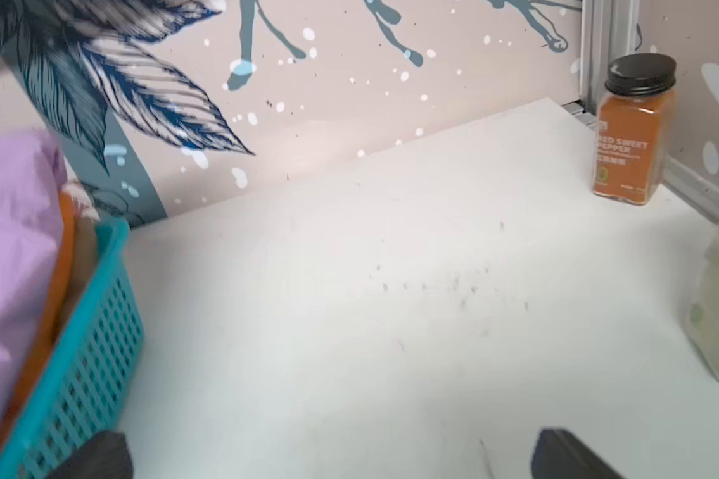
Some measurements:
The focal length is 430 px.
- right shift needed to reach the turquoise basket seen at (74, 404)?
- No
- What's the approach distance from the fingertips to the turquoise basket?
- 124 mm
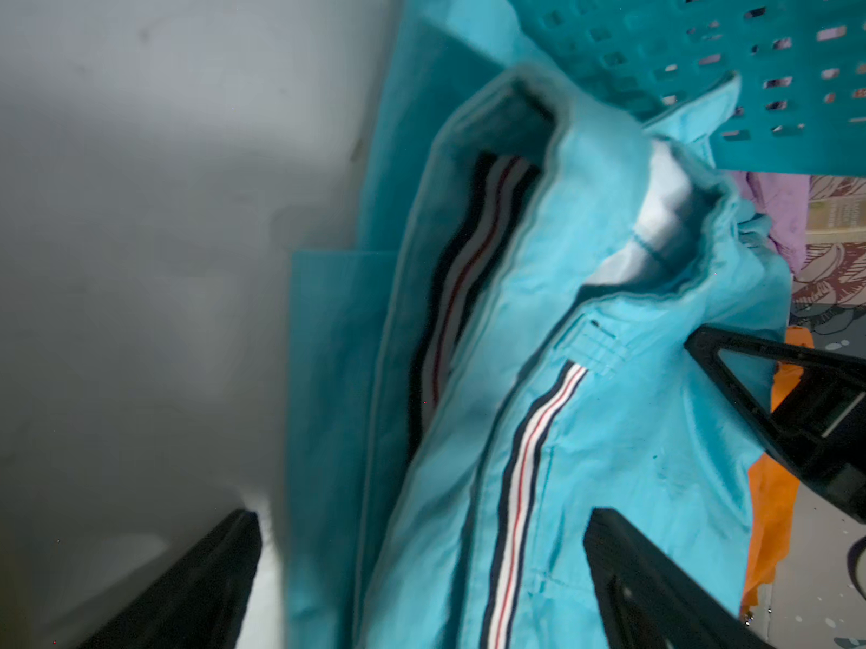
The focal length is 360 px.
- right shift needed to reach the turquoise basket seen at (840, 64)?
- Yes
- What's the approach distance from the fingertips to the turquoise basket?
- 80 mm
